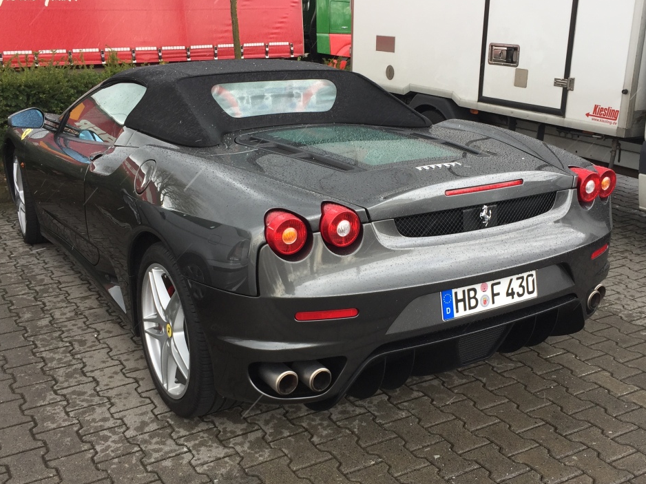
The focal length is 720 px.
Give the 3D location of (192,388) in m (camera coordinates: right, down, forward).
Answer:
(-0.53, 0.60, 2.96)

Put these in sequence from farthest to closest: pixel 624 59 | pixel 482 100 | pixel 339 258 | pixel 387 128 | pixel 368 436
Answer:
1. pixel 482 100
2. pixel 624 59
3. pixel 387 128
4. pixel 368 436
5. pixel 339 258

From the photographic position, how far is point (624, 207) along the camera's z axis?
6.72 metres

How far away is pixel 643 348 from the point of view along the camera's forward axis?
3873mm

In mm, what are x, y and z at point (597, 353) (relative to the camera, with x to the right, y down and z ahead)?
(1469, 597, 3825)

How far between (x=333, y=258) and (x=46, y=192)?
2.79m

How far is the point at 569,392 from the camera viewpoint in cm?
342

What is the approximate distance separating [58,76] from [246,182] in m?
5.89

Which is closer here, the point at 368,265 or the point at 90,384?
the point at 368,265

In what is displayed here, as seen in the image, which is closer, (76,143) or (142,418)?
(142,418)

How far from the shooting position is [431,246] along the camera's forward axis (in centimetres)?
271

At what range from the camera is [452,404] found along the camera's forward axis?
333 cm

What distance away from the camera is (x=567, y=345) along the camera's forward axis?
393 cm

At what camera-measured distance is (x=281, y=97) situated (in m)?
3.82

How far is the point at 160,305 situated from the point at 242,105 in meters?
1.13

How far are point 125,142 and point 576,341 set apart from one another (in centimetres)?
263

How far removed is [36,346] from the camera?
399 cm

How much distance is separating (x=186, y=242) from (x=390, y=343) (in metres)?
0.87

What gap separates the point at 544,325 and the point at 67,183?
272 centimetres

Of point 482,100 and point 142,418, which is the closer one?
point 142,418

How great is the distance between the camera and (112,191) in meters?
3.47

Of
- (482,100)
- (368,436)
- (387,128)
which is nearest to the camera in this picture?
(368,436)

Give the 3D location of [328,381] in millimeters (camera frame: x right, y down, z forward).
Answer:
(19, 507, 2633)
